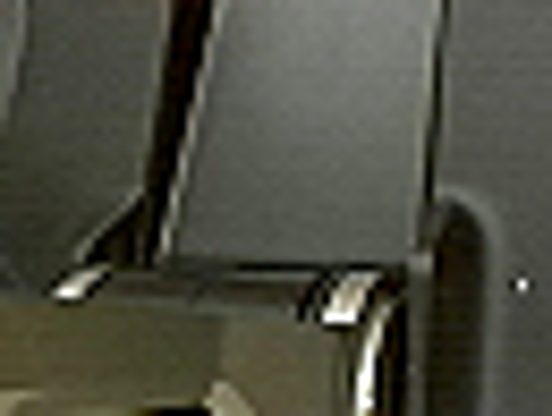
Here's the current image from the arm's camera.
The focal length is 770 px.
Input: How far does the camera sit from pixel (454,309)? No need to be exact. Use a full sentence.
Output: From where the picture was taken, pixel (454,309) is about 400 mm away.
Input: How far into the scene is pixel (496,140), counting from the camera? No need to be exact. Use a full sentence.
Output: From the viewpoint of this photo, pixel (496,140) is 423 mm away.
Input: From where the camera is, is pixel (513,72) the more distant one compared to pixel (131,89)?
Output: No.
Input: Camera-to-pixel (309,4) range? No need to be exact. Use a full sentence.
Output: Along the camera's viewing axis, pixel (309,4) is 548 mm out.
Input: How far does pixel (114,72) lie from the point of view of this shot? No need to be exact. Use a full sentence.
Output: The camera sees pixel (114,72) at a depth of 546 mm.
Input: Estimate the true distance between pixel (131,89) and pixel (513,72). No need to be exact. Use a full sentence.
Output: Measured in 3D, the distance from pixel (131,89) to pixel (513,72) is 253 mm.
